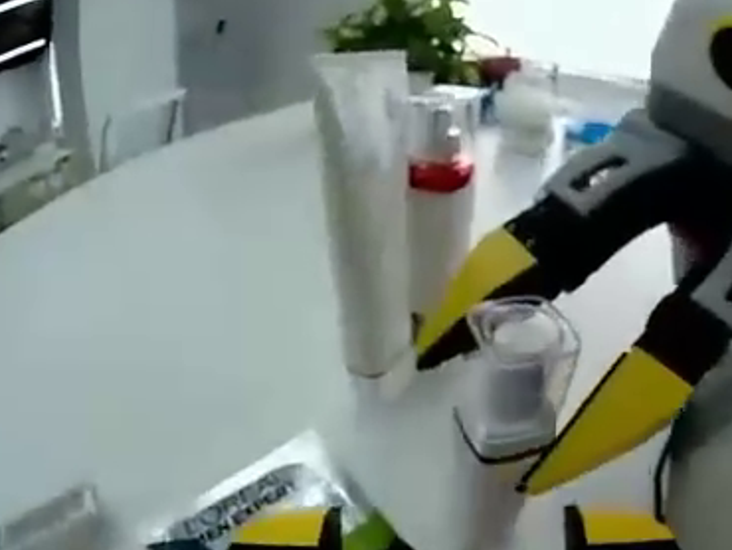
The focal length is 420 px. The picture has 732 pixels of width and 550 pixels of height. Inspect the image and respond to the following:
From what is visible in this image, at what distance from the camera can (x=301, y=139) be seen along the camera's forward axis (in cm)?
86.5

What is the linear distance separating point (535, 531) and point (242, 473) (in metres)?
0.153

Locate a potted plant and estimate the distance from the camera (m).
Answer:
(402, 30), 0.829 m

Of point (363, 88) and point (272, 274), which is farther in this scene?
point (272, 274)

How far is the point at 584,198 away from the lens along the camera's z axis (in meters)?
0.121

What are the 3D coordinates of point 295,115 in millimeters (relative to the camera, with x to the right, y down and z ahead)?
(-215, -462, 1151)

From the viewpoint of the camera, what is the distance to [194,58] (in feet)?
9.154

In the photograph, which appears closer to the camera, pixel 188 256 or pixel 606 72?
pixel 188 256

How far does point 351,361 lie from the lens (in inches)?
8.56

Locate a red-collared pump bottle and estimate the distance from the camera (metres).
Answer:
(438, 208), 0.205 metres

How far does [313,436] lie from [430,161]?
0.519 ft

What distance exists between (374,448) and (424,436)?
0.093 feet

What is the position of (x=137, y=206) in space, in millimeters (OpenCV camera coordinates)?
(-376, -120, 608)

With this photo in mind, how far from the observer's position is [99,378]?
274mm

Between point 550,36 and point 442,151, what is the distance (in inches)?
88.05

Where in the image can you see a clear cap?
[517,372]

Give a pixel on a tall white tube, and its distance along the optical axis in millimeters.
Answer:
(359, 218), 170 millimeters

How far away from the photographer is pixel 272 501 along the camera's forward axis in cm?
18.3

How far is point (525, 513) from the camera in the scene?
0.549ft

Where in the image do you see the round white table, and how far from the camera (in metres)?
(141,337), 0.315 metres

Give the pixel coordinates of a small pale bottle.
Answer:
(42,535)

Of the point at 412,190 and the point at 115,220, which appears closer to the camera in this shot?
the point at 412,190

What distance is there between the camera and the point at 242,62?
8.853ft
